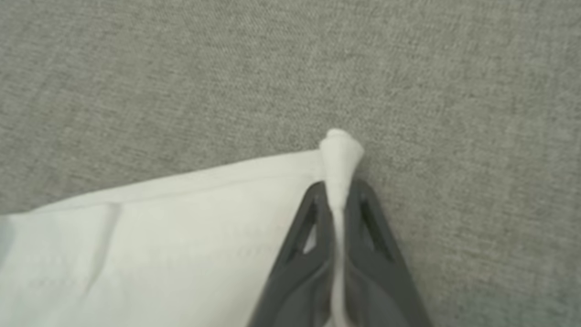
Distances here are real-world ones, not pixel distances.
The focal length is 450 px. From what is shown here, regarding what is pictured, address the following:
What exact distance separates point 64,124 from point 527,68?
0.389ft

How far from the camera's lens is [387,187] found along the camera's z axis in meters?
0.097

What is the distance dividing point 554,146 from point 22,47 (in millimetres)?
149

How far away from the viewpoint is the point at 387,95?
10.6cm

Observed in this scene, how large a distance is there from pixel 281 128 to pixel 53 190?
0.060 metres

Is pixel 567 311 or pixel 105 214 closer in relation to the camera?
pixel 567 311

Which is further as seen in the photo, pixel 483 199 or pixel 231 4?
pixel 231 4

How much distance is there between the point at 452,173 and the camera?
95 millimetres

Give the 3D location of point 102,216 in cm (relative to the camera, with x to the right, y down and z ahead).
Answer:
(-4.4, 1.3, 11.0)

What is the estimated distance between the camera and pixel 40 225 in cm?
11.4

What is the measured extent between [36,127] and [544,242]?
0.129 meters

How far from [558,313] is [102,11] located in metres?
0.143

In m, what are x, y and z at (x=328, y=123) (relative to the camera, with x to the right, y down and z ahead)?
(0.009, -0.010, 0.107)

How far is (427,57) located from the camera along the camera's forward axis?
4.24 inches

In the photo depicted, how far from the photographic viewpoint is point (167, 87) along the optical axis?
0.122m

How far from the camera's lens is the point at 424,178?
96 mm

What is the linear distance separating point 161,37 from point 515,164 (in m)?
0.099

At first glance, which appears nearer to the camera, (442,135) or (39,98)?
(442,135)

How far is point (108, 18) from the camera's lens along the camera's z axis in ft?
0.452

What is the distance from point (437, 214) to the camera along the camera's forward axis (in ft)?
0.305

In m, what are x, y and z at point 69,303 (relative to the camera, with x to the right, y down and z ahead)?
(-0.050, 0.032, 0.106)
